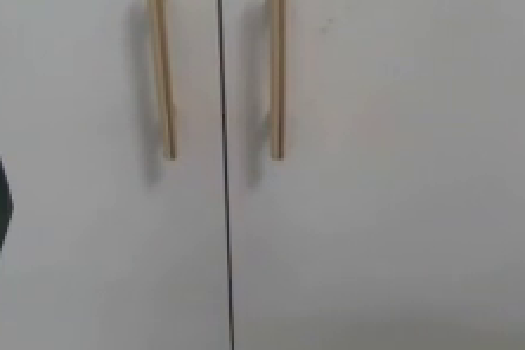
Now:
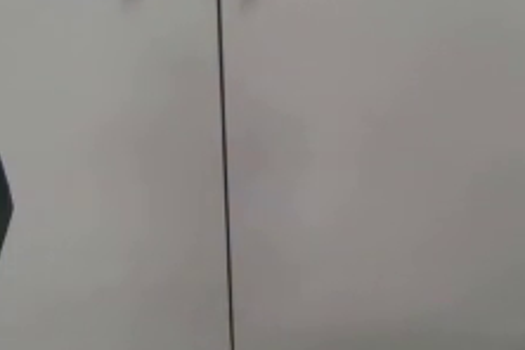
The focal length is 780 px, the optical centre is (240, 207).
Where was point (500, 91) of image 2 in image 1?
[467, 248]
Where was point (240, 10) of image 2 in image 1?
[244, 191]
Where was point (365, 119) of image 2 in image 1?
[351, 269]
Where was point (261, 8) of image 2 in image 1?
[262, 189]
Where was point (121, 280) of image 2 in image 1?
out of view
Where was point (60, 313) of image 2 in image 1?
out of view
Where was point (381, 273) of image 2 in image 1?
out of view
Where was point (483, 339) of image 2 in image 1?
out of view
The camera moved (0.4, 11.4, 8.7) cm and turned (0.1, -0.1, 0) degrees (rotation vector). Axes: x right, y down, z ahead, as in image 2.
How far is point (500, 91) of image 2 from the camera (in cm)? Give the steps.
In image 1: (467, 248)
Lens distortion: small
With the camera's turn undone = (467, 248) rotated by (-0.1, 0.1, 0) degrees = (468, 249)
Parallax in y = 249 - 91 = 158 px
Pixels from centre = 249 - 207 = 42 px
Depth = (focal length · move down - pixels from centre · move ahead) / parallax = (780 · 11.4 - 42 · 8.7) / 158 = (8892 - 365.4) / 158 = 8526.6 / 158 = 54.0 cm
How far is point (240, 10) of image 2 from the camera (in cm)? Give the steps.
In image 1: (244, 191)
Lens distortion: small
With the camera's turn undone = (244, 191) rotated by (-0.1, 0.1, 0) degrees = (245, 192)
Parallax in y = 192 - 10 = 182 px
Pixels from centre = 192 - 207 = -15 px
Depth = (focal length · move down - pixels from centre · move ahead) / parallax = (780 · 11.4 - (-15) · 8.7) / 182 = (8892 - (-130.5)) / 182 = 9022.5 / 182 = 49.6 cm
